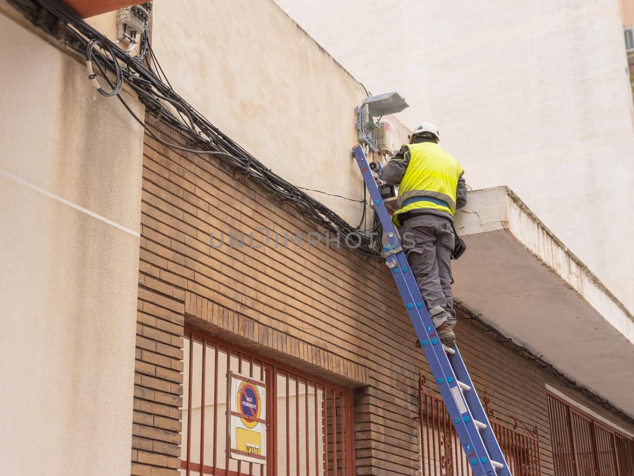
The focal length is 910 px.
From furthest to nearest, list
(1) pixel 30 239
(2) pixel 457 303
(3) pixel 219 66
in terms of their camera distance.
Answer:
(2) pixel 457 303 > (3) pixel 219 66 > (1) pixel 30 239

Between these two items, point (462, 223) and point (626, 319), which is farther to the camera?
point (626, 319)

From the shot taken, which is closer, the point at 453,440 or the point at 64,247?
the point at 64,247

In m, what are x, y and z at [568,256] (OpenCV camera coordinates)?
(2.36, 0.17, 8.51)

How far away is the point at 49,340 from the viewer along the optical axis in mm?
4238

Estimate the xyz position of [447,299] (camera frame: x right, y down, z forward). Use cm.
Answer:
(99, 47, 684)

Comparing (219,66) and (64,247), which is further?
(219,66)

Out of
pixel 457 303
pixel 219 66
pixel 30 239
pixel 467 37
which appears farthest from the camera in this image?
pixel 467 37

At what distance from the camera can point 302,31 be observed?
7355 millimetres

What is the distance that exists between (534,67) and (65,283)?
11991 millimetres

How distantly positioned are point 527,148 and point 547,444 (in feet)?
18.8

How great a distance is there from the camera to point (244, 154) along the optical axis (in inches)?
238

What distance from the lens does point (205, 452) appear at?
7.42 metres

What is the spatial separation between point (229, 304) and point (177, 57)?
5.19 feet

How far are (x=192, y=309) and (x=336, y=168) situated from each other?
2482 millimetres

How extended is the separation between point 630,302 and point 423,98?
4823 millimetres

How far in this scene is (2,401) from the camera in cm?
392

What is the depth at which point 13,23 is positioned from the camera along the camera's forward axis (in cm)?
443

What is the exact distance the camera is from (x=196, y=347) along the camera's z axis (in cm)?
615

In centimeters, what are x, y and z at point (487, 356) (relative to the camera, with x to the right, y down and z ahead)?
(179, 124, 953)

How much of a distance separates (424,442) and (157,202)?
3.86m

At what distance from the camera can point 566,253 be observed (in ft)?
27.8

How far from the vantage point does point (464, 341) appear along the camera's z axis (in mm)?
8955
